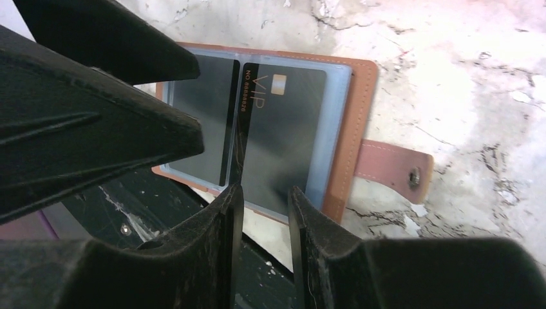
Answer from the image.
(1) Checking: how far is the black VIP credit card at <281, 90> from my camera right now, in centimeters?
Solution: 16.1 cm
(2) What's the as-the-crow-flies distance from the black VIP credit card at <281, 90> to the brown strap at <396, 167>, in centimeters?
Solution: 7.5 cm
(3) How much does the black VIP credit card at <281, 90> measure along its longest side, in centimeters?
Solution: 8.6 cm
